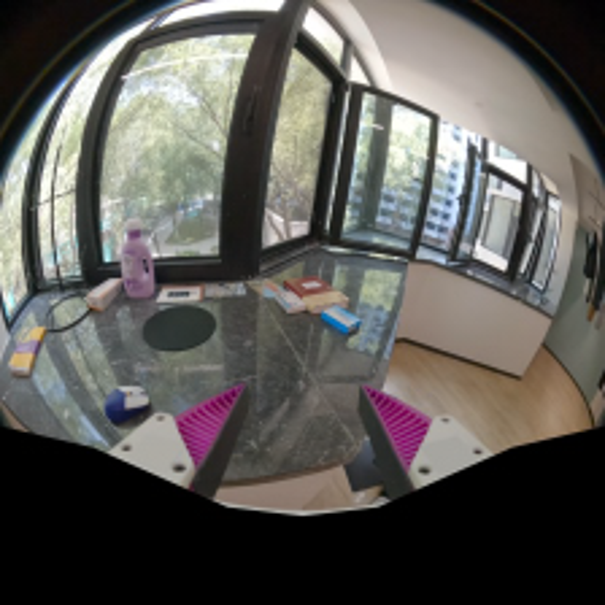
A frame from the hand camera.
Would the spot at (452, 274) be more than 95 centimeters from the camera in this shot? yes
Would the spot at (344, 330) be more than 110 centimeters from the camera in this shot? no
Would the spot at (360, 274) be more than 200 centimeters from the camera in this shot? no
